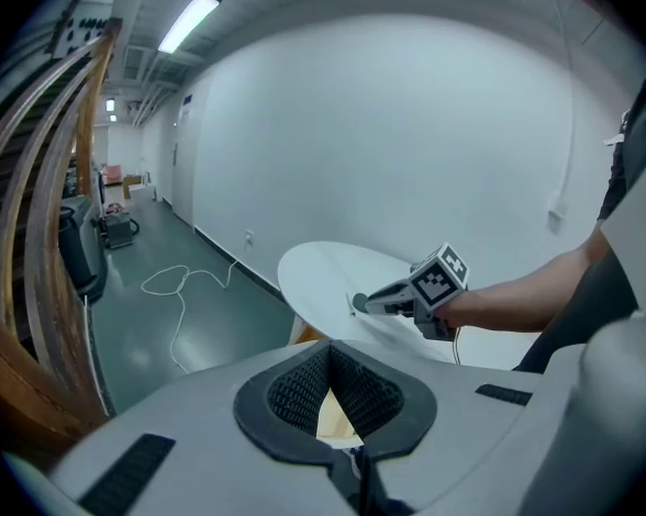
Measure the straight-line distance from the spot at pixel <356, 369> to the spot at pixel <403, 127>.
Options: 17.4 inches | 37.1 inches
37.1 inches
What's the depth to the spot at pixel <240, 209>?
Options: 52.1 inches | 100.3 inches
52.1 inches
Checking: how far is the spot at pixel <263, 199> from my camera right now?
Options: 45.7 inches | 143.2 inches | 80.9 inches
45.7 inches
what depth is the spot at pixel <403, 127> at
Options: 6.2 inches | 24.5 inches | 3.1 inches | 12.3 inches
24.5 inches
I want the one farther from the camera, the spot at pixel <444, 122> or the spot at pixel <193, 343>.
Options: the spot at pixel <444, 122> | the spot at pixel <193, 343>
the spot at pixel <193, 343>
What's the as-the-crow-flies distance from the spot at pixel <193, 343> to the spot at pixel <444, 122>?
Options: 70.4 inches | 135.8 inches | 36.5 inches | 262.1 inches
70.4 inches
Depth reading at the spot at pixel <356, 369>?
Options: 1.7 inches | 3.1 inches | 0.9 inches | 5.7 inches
3.1 inches
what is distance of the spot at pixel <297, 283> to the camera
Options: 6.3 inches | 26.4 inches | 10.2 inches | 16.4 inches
16.4 inches
